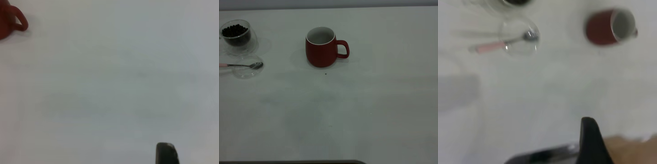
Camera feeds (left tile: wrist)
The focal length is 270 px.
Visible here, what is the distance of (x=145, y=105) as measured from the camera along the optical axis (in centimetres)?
50.9

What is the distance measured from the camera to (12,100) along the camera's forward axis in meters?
0.519

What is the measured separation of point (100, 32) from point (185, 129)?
0.912ft

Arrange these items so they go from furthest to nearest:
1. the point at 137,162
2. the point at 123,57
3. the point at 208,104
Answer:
the point at 123,57, the point at 208,104, the point at 137,162

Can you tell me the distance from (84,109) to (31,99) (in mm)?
103

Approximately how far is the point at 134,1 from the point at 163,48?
0.500 feet

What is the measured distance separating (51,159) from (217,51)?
397 millimetres

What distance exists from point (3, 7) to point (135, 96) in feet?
0.996

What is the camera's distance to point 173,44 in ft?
1.909

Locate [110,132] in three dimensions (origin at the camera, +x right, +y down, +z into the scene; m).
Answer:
(0.001, 0.091, 0.483)

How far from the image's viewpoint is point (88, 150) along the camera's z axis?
1.533ft

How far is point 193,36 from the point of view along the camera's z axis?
592 mm

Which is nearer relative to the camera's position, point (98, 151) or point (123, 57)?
point (98, 151)

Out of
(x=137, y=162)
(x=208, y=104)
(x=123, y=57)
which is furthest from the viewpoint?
(x=123, y=57)

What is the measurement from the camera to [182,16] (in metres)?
0.621

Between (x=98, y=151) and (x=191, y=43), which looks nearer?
(x=98, y=151)

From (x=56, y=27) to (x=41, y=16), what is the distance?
51 mm

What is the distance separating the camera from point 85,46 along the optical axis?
581mm

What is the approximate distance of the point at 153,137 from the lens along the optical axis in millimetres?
477

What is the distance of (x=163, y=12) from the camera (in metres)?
0.629

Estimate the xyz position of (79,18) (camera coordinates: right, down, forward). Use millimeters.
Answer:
(-68, -144, 621)

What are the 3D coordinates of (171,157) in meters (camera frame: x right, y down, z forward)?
(0.025, 0.031, 0.109)

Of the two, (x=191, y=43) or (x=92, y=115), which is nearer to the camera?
(x=92, y=115)
